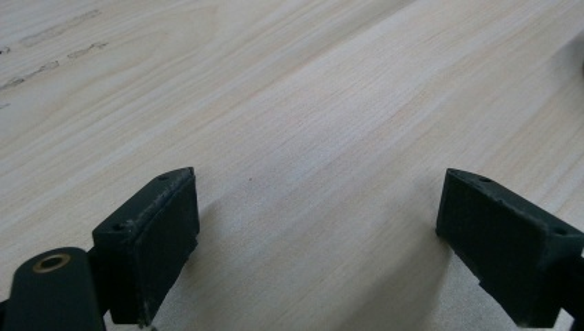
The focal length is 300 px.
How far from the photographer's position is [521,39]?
14.8 centimetres

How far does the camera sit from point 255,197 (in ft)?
0.356

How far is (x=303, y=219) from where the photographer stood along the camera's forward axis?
0.105 m

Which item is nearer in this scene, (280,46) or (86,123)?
(86,123)

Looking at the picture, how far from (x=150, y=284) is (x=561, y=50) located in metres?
0.198

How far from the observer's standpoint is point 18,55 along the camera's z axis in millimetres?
142

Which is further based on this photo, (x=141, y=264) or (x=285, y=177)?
(x=285, y=177)

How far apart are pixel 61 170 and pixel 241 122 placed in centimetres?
7.1

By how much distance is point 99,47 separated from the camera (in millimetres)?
144

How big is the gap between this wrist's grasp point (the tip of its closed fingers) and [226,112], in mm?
49

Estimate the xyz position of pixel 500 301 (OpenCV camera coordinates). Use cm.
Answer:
(4.9, 3.2, 7.0)

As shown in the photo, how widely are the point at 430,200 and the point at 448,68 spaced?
0.070m

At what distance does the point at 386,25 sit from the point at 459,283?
124 mm

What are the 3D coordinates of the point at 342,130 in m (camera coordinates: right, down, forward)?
(0.020, -0.014, 0.122)

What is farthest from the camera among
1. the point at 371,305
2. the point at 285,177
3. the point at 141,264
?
the point at 285,177

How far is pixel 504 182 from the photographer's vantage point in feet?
0.366

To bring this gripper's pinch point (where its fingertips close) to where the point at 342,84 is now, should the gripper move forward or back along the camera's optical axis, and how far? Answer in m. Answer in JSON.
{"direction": "forward", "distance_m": 0.020}

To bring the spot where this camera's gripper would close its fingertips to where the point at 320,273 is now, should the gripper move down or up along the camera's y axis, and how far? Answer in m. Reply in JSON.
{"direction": "down", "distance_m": 0.027}

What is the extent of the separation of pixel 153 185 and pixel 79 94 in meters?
0.085

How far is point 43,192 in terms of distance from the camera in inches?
4.29

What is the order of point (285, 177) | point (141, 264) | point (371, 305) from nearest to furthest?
point (141, 264)
point (371, 305)
point (285, 177)

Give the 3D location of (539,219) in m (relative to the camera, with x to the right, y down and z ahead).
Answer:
(0.051, 0.011, 0.062)

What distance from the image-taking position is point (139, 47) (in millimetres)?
145

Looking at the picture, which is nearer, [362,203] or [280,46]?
[362,203]

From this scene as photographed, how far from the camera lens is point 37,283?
53 millimetres

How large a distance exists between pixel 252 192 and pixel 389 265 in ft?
0.174

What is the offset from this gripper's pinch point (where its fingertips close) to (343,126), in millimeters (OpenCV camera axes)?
(12, -24, 10)
